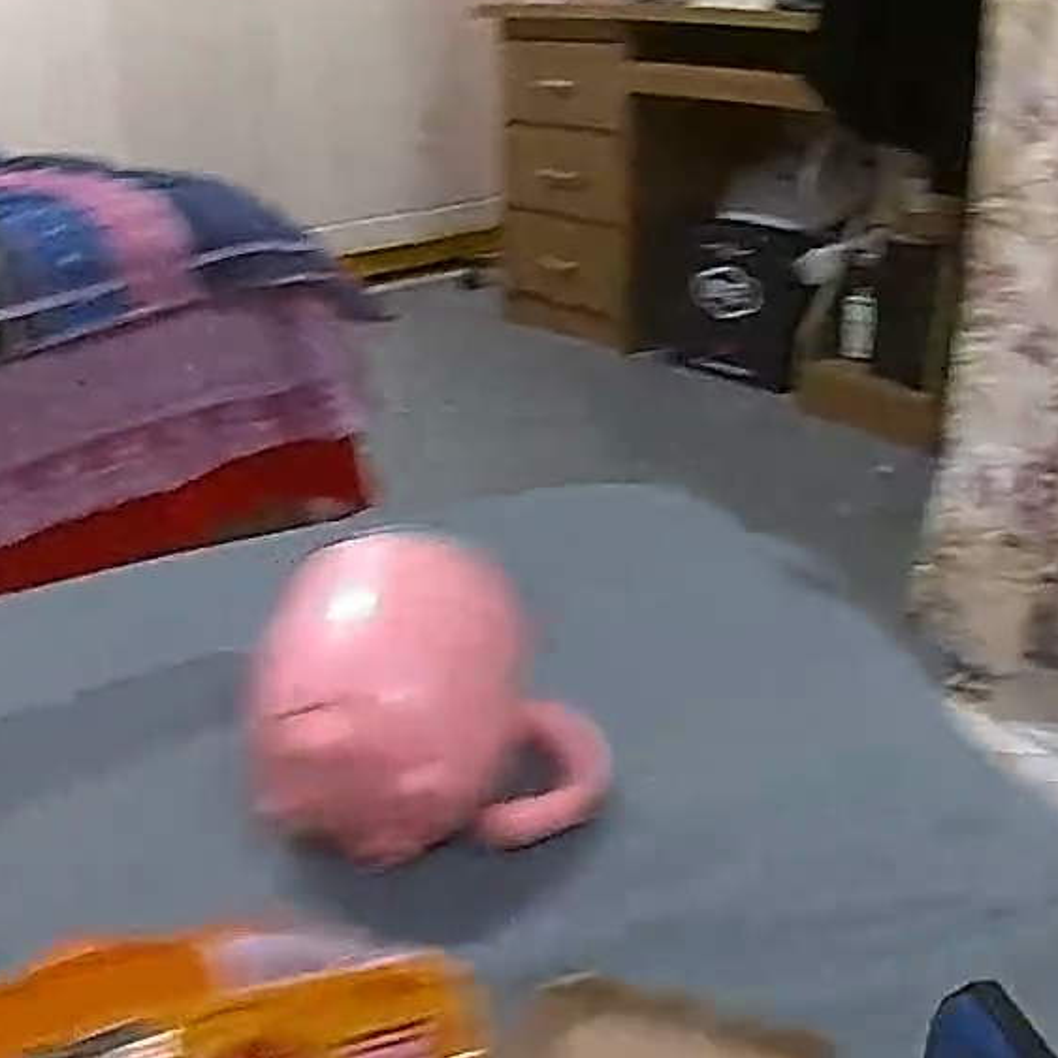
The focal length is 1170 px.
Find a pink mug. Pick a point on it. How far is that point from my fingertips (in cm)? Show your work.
Where the fingertips would meet: at (442, 979), depth ≈ 13.1 cm
Pink mug: at (386, 714), depth ≈ 30.5 cm
Ahead = object depth − fingertip depth = 30.5 − 13.1 = 17.4 cm
Right of the fingertips ≈ -1.5 cm
Down from the fingertips ≈ -2.5 cm
Total distance = √(ahead² + right² + down²) = √(17.4² + (-1.5)² + (-2.5)²) = 17.6 cm
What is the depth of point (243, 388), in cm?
127.0
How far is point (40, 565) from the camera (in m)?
1.208
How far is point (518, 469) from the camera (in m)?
1.855
